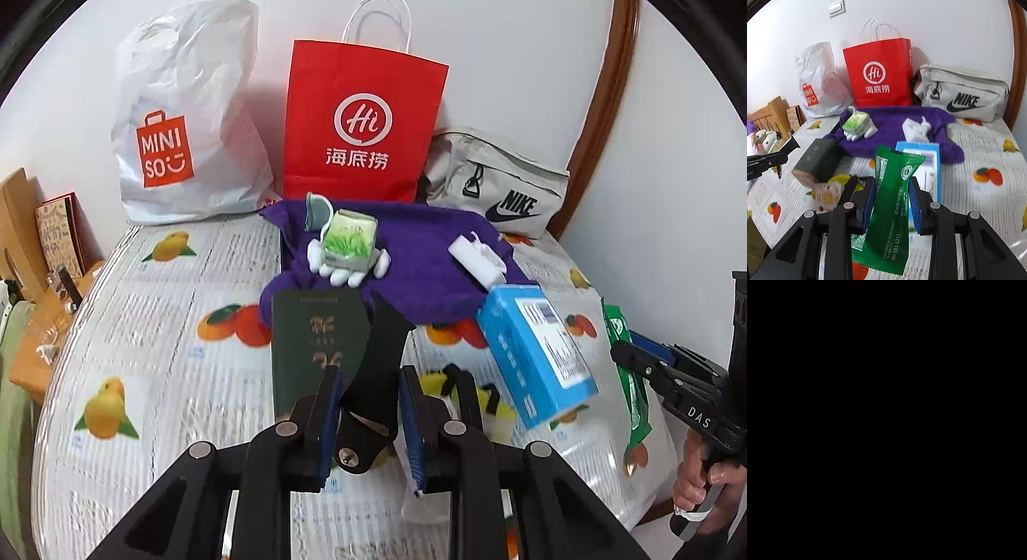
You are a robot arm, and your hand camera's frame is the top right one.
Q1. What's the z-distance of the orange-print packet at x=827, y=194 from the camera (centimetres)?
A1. 22.1cm

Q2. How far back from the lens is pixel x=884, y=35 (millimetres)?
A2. 425mm

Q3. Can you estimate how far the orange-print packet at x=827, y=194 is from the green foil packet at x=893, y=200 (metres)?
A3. 0.180m

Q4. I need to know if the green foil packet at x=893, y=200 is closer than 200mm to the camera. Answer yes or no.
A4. yes

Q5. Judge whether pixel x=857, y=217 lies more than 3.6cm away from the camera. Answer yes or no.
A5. yes

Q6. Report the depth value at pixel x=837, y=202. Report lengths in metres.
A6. 0.215m

